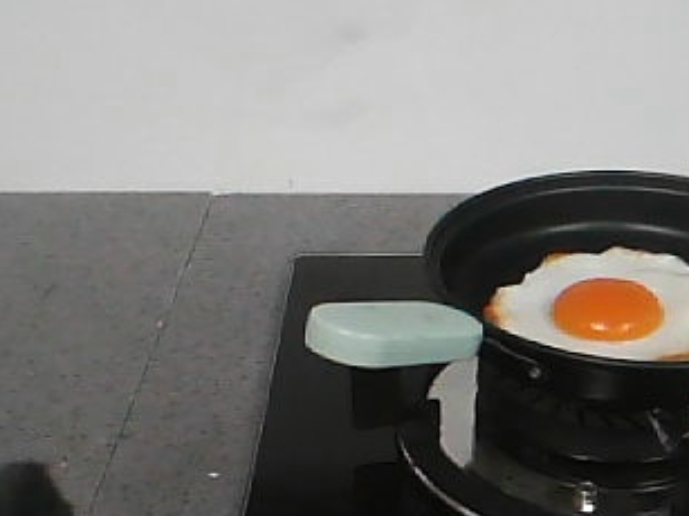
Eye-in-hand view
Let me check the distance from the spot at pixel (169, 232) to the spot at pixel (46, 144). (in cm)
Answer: around 10.5cm
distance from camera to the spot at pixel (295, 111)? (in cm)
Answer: around 69.0cm
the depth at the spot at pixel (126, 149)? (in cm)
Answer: around 70.6cm
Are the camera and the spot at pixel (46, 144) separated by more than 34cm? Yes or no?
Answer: yes
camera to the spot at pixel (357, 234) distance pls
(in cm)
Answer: around 65.6cm
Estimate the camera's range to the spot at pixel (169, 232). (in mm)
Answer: around 665mm
